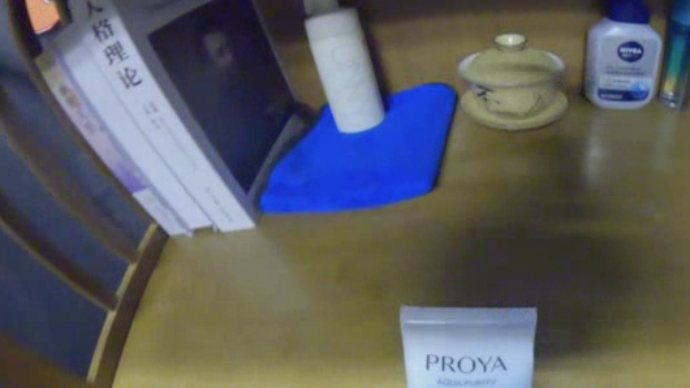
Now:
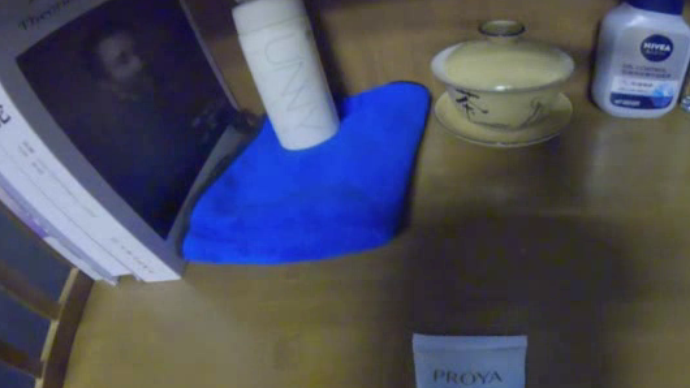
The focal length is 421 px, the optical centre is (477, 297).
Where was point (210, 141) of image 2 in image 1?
[279, 125]
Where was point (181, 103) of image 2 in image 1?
[257, 92]
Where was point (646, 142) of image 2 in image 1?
[630, 129]
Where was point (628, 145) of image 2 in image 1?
[615, 132]
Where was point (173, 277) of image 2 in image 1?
[249, 226]
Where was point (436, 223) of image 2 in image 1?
[463, 184]
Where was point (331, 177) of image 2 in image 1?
[382, 147]
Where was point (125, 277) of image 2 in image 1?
[203, 229]
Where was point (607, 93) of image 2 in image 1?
[595, 89]
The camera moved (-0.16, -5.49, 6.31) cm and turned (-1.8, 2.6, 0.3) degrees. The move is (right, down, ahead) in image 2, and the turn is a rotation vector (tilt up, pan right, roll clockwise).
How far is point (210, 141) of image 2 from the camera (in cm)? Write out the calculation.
In image 1: (279, 125)
Lens distortion: too large to triangulate
Depth by eye ~ 22.9 cm
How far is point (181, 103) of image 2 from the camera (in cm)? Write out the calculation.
In image 1: (257, 92)
Lens distortion: too large to triangulate
Depth by eye ~ 18.8 cm
